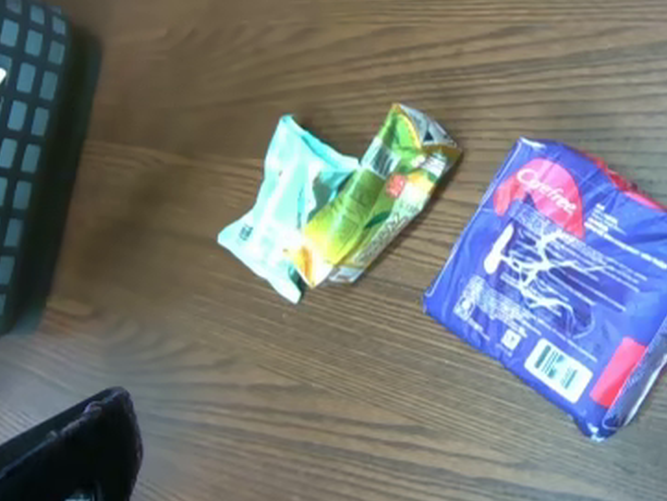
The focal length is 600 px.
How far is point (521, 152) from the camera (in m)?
0.339
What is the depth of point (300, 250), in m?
0.404
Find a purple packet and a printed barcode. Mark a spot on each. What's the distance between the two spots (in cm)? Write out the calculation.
Purple packet: at (571, 289), depth: about 31.8 cm
Printed barcode: at (551, 365), depth: about 31.7 cm
Offset across the image: about 4.1 cm
Depth offset = 31.8 - 31.7 = 0.1 cm
Distance = sqrt(offset across the image^2 + depth offset^2) = sqrt(4.1^2 + 0.1^2) = 4.1 cm
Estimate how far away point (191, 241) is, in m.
0.532
